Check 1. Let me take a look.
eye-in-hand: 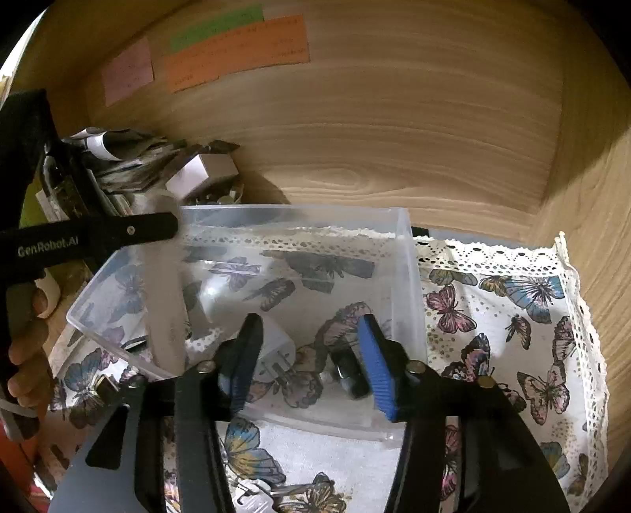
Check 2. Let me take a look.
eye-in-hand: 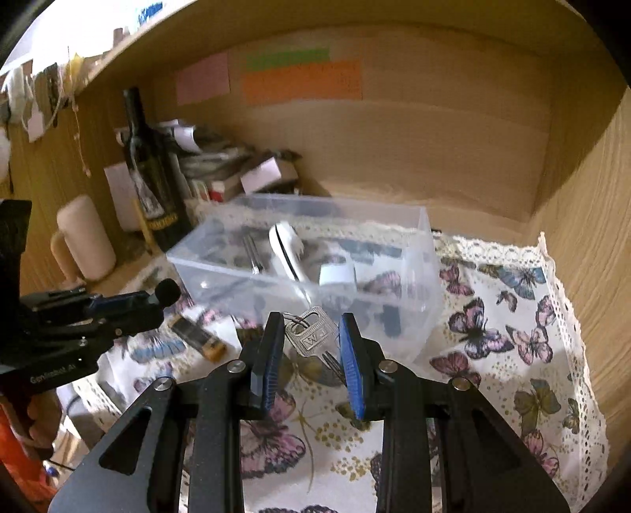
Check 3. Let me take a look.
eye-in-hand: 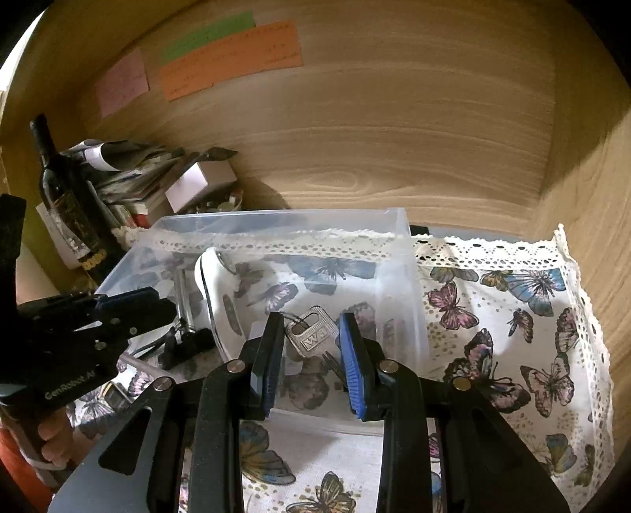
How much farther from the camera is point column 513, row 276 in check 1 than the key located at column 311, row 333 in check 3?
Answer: 7.3cm.
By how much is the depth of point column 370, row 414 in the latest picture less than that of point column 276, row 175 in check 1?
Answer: 24.8cm.
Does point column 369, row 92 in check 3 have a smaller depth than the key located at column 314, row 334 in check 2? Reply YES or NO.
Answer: NO.
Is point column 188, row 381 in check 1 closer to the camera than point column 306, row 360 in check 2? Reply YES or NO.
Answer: YES.
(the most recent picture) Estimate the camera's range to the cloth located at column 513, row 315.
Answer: 16.5cm.
